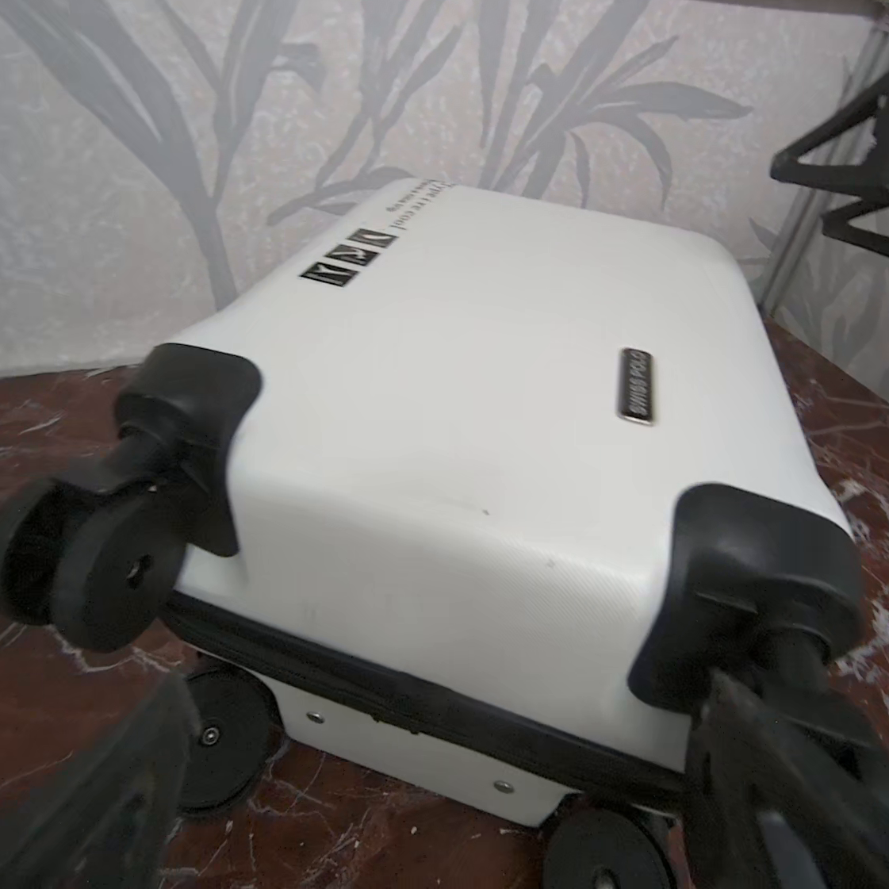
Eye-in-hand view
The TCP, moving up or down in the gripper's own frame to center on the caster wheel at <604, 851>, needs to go 0.197 m down.
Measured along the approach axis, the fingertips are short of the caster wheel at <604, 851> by 0.075 m.
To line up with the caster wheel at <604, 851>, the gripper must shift right.
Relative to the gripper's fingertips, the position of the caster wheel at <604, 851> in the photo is lower.
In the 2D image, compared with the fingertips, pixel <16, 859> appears lower.
